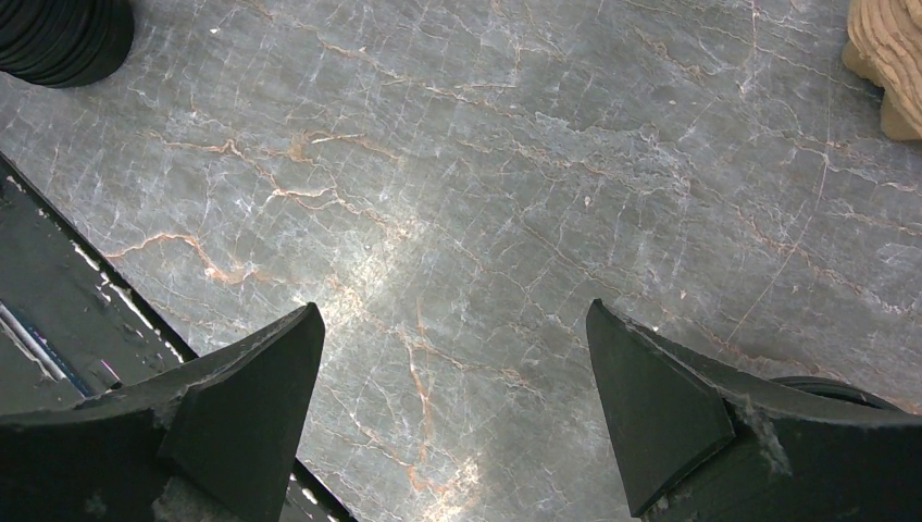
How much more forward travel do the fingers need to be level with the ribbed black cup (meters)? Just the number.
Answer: 0.198
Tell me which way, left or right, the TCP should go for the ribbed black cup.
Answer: left
